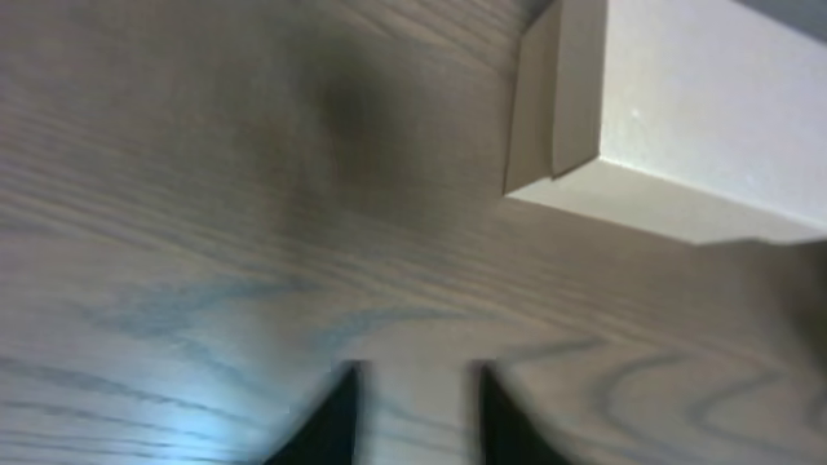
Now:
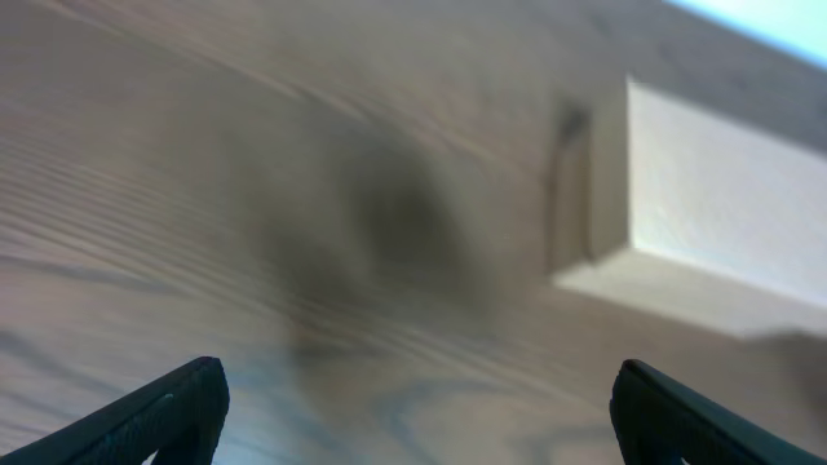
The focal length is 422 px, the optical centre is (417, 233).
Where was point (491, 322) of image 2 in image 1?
[439, 242]
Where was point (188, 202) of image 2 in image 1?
[40, 109]
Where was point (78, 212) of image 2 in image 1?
out of view
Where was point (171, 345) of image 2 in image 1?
[47, 293]
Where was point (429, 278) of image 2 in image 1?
[367, 195]
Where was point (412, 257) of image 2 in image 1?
[346, 171]
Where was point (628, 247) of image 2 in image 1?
[596, 159]
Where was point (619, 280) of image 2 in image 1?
[582, 193]
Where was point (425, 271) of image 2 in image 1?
[362, 188]
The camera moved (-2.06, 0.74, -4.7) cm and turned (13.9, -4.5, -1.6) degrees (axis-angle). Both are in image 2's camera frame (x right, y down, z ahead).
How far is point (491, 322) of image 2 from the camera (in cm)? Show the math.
Match in image 1: (439, 242)
Lens distortion: small
With the camera's turn undone = (439, 242) rotated by (-13.9, 4.5, 1.6) degrees = (472, 349)
Shift in y = 349 - 322 = 27 px
Pixels from centre = 349 - 233 = 116 px
Depth = (focal length * move down - pixels from centre * move ahead) / shift = (422 * 0.74 - 116 * (-4.7)) / 27 = (312.28 - (-545.2)) / 27 = 857.48 / 27 = 31.8 cm
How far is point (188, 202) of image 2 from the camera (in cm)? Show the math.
Match in image 1: (40, 109)
Lens distortion: small
With the camera's turn undone = (40, 109) rotated by (-13.9, 4.5, 1.6) degrees = (111, 210)
Shift in x = 111 - 188 = -77 px
Pixels from centre = 111 - 417 = -306 px
Depth = (focal length * move right - pixels from centre * move ahead) / shift = (422 * (-2.06) - (-306) * (-4.7)) / (-77) = (-869.32 - 1438.2) / (-77) = -2307.52 / (-77) = 30.0 cm
